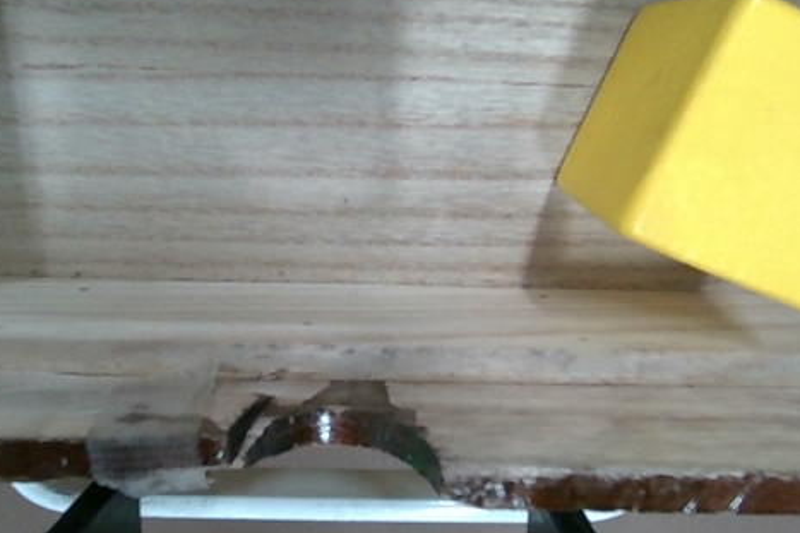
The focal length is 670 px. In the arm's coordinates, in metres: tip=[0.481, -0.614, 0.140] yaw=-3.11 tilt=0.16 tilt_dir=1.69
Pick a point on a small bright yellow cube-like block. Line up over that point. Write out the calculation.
Small bright yellow cube-like block: at (746, 144)
Where the gripper would land: (335, 507)
Gap right in the image ≈ 0.081 m
Gap up in the image ≈ 0.088 m
Image right, in the arm's axes = (cos(yaw), sin(yaw)) = (cos(-3.11), sin(-3.11)) = (-1.000, -0.032)
Image up, in the arm's axes = (-sin(yaw), cos(yaw)) = (0.032, -1.000)
Move = gap right × image right + gap up × image up = 0.081 × (-1.000, -0.032) + 0.088 × (0.032, -1.000) = (-0.078, -0.091) m
New position = tip + move = (0.481, -0.614) + (-0.078, -0.091) = (0.403, -0.705) m
Distance to move = √((-0.078)² + (-0.091)²) = 0.120 m
Already lined up (within 0.02 m)? 0.120 ≥ 0.02, so no
